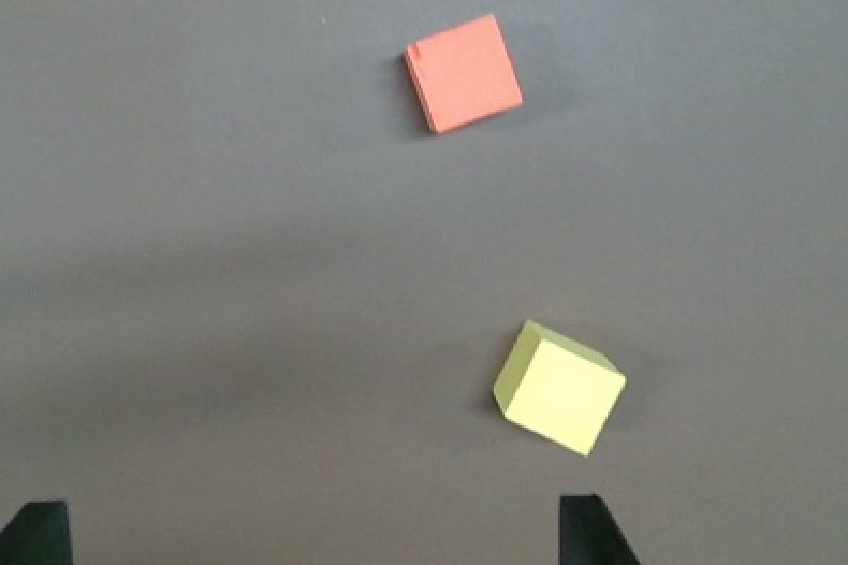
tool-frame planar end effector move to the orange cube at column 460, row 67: right: 70 mm, up: 104 mm
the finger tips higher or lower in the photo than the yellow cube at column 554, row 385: lower
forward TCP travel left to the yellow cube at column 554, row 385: 380 mm
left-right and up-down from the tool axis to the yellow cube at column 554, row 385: right: 136 mm, down: 105 mm
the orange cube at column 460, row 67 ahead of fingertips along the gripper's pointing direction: 378 mm
